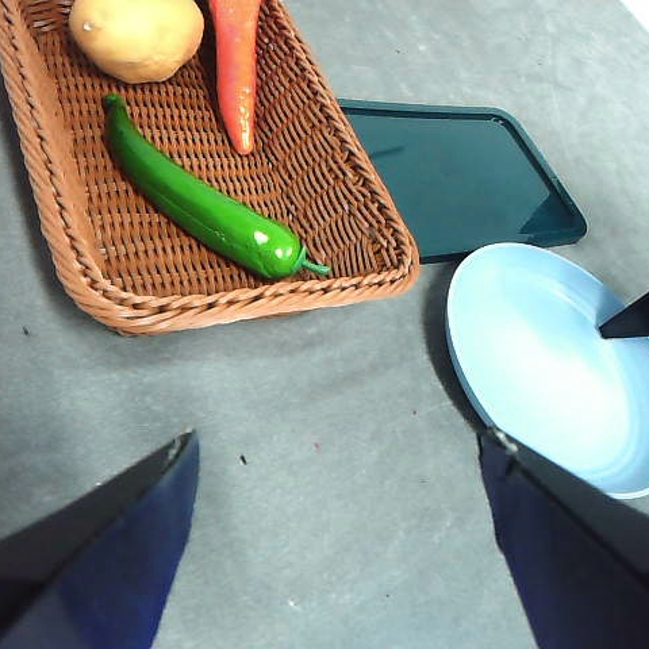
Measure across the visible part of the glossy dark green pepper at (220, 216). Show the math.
Physical size ≈ 13.8 cm
Edge pixels: (107, 127), (292, 272)
Apparent size = √((292 − 107)² + (272 − 127)²) = 235 px
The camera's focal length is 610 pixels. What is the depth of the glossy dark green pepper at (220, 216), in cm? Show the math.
Distance from the camera = focal length × physical size / apparent size = 610 × 13.8 / 235 = 35.8 cm
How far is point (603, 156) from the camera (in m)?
0.68
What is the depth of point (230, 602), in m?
0.27
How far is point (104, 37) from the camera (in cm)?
35.5
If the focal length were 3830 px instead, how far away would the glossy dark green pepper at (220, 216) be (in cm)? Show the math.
Distance from the camera = focal length × physical size / apparent size = 3830 × 13.8 / 235 = 224.9 cm
